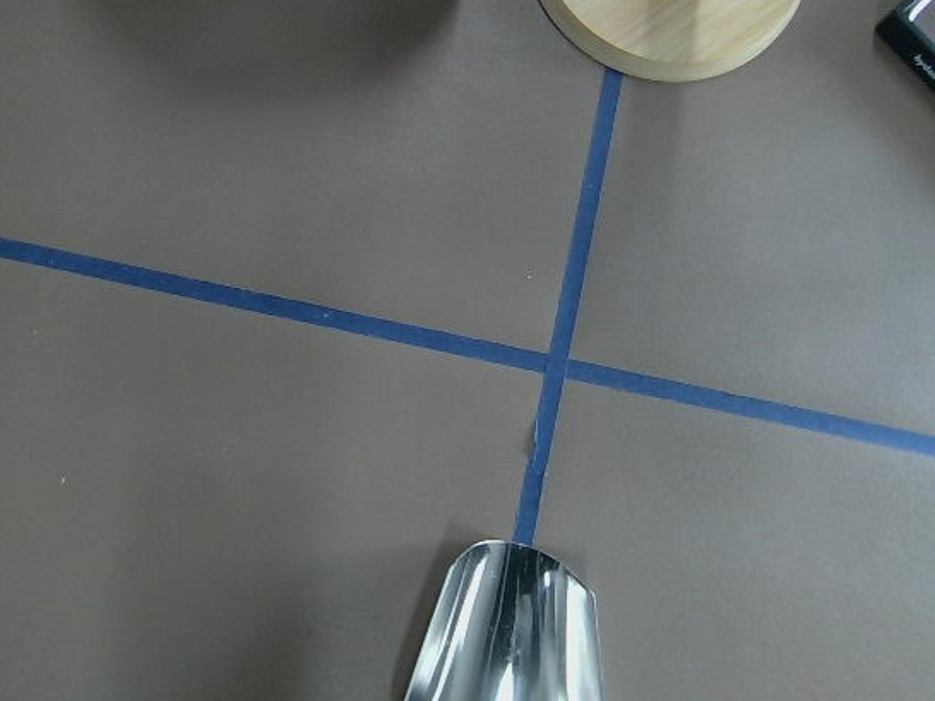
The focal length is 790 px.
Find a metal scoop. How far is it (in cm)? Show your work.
Pixel: (507, 672)
Opposite edges: (423, 643), (596, 643)
Size in pixels = 596 - 423 = 173 px
Real size: about 8.3 cm
Depth = focal length * real size / size in pixels = 790 * 8.3 / 173 = 37.9 cm
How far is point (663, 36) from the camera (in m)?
0.408
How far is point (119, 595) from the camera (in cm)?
38.2
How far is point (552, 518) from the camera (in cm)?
39.2
